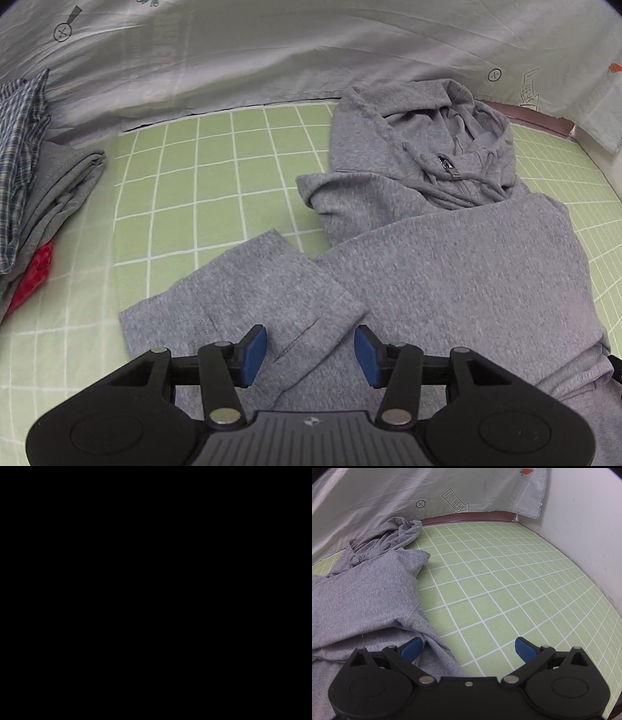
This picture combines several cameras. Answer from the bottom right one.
**Which object has the greater depth, point column 483, row 647 or the white wall at column 583, row 526?**
The white wall at column 583, row 526.

**Which object has the greater depth, the green grid mat at column 506, row 588 or point column 516, row 562?**
Point column 516, row 562.

**How far into the scene is point column 457, row 605, counting from the camera? Roughly is fine.**
9 inches.

**Is it more than 10 inches from the camera to point column 464, row 654? Yes or no?**
No.

**How far away from the viewer does point column 471, row 499 sit? Roughly is fine.**
17 inches.

